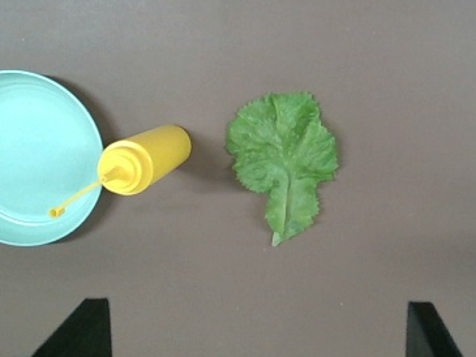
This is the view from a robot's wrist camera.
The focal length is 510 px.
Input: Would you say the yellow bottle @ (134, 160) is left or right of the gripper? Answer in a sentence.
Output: With respect to the fingers, the yellow bottle @ (134, 160) is located on the left.
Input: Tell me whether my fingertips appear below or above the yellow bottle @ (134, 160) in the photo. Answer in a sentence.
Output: The fingertips appear below the yellow bottle @ (134, 160) in the photo.
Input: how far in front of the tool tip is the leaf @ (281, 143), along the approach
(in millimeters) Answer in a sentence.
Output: Depth-wise, along the approach, the leaf @ (281, 143) lies in front of the fingers by 384 mm.
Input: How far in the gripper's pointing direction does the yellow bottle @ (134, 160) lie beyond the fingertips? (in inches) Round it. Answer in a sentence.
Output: Measured along the approach axis, the fingertips are short of the yellow bottle @ (134, 160) by 10 in.
